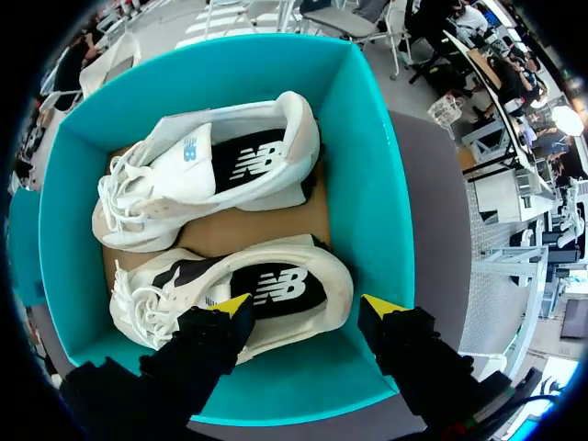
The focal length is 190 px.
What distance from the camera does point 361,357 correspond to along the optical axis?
15.2 centimetres

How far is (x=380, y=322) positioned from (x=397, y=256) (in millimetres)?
48

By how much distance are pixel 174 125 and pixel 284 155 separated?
9.5 centimetres

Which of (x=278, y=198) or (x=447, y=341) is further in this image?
(x=447, y=341)

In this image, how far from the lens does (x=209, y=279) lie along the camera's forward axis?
0.117 m

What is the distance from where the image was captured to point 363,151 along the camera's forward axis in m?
0.140

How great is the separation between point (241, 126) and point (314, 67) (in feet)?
0.308

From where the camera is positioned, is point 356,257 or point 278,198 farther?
point 278,198

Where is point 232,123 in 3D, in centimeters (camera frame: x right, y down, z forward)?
(-6.8, -9.4, 14.9)

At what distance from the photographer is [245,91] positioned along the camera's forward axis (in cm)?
16.6

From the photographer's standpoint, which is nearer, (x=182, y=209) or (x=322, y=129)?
(x=182, y=209)

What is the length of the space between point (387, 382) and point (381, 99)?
0.217m

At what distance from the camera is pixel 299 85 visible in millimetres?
170

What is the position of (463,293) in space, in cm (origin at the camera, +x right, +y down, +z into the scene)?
(32.5, 14.0, 28.7)

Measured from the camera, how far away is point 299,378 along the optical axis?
13.2 centimetres

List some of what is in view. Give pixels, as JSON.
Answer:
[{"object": "shoe", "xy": [277, 285]}]

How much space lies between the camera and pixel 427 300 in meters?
0.264

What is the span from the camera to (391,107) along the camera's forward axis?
1.218m
